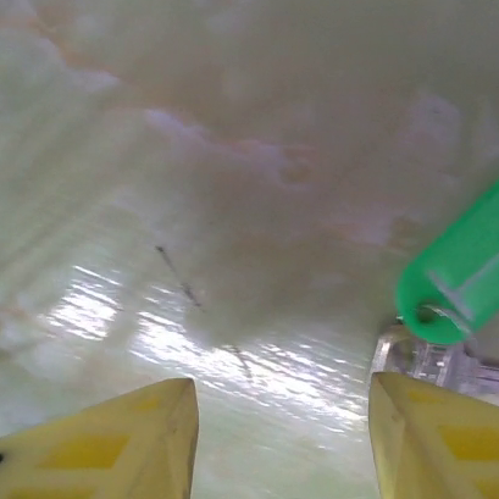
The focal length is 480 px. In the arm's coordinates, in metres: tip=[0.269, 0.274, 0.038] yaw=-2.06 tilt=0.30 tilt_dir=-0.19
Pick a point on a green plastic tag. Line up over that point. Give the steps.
Green plastic tag: at (491, 248)
Spot straight below the gripper: (291, 341)
Gap right in the image ≈ 0.045 m
Gap up in the image ≈ 0.025 m
Image right, in the arm's axes = (cos(yaw), sin(yaw)) = (cos(-2.06), sin(-2.06)) = (-0.470, -0.883)
Image up, in the arm's axes = (-sin(yaw), cos(yaw)) = (0.883, -0.470)
Move = gap right · image right + gap up · image up = 0.045 · (-0.470, -0.883) + 0.025 · (0.883, -0.470) = (0.001, -0.051) m
Target = tip + move = (0.269, 0.274) + (0.001, -0.051) = (0.270, 0.223) m
Length of the move = √(0.001² + (-0.051)²) = 0.051 m
Lined up already (within 0.02 m)? 0.051 ≥ 0.02, so no
